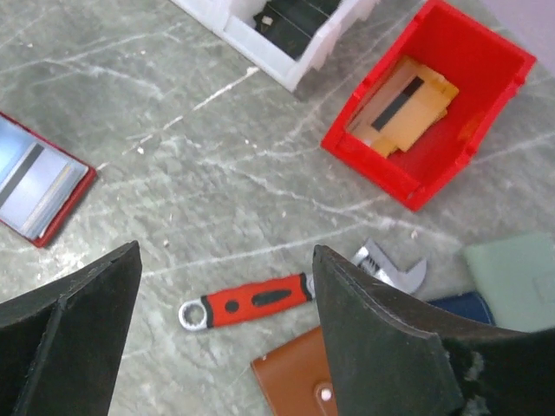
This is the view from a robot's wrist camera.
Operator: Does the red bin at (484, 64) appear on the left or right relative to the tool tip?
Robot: right
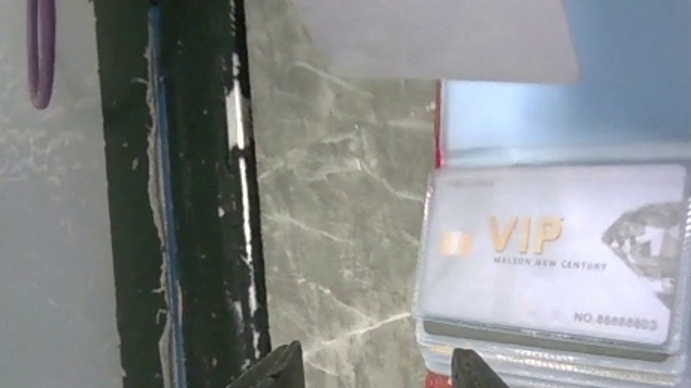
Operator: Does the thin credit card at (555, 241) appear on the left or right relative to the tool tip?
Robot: right
